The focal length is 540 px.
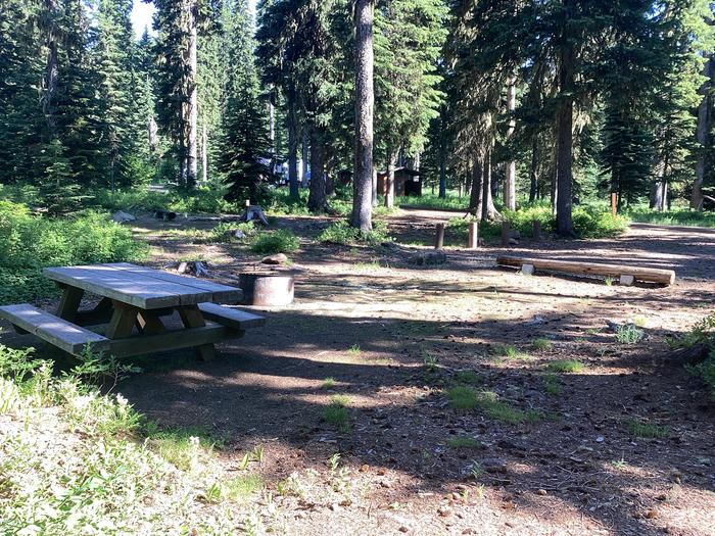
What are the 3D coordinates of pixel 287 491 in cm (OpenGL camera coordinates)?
(-43, -139, -333)

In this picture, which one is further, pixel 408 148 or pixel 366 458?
pixel 408 148

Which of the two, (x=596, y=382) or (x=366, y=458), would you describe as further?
(x=596, y=382)

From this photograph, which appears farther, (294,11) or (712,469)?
(294,11)

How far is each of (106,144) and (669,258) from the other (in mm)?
28487

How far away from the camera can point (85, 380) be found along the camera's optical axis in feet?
16.3

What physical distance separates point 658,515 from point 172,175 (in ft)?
159

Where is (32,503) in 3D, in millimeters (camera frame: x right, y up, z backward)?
(-1412, -1024, -2336)

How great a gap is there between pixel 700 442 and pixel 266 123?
23027 mm

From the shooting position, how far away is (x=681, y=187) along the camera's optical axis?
140 feet

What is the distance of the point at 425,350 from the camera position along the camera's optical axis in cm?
636

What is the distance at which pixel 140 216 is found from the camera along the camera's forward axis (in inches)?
905

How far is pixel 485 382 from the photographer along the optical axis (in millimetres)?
5262

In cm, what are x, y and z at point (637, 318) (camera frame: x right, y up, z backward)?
(390, -70, -748)

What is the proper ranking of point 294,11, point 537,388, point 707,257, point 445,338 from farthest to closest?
point 294,11 > point 707,257 > point 445,338 > point 537,388

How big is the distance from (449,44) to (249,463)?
23144 millimetres

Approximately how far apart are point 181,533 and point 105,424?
4.86ft

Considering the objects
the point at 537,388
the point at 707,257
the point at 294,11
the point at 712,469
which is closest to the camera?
the point at 712,469

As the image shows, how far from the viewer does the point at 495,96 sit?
2098 cm

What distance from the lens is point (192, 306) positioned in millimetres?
5621

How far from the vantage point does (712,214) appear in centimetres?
2698

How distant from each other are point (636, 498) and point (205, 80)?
55523mm

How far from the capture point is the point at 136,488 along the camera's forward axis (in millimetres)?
2744
